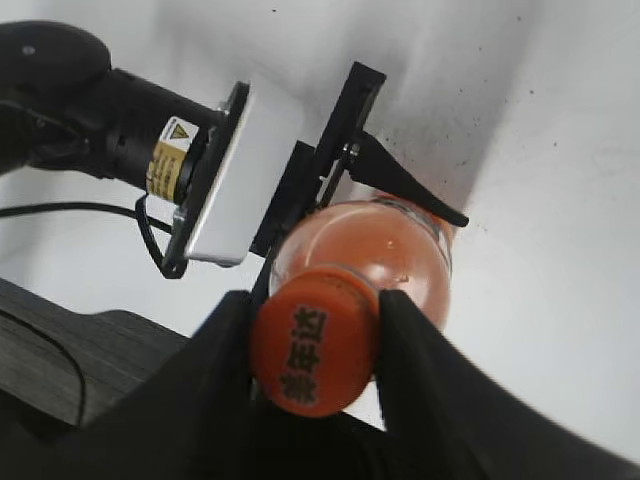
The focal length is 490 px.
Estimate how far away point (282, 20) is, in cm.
35.0
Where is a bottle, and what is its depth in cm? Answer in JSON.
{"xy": [332, 359], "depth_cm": 10.5}
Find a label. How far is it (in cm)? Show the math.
Location: (178, 134)
Opposite edges: (156, 194), (183, 120)
Size in the image = √((183 − 156)² + (194 − 120)²) = 79 px
True size ≈ 4.2 cm
Distance from the camera = focal length × true size / size in the image = 490 × 4.2 / 79 = 26.1 cm
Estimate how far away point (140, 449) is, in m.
0.06
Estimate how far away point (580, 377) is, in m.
0.33
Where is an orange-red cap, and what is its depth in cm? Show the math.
Location: (314, 335)
Opposite edges: (315, 268), (315, 416)
Size in the image = 416 − 268 = 148 px
True size ≈ 3.3 cm
Distance from the camera = focal length × true size / size in the image = 490 × 3.3 / 148 = 10.9 cm
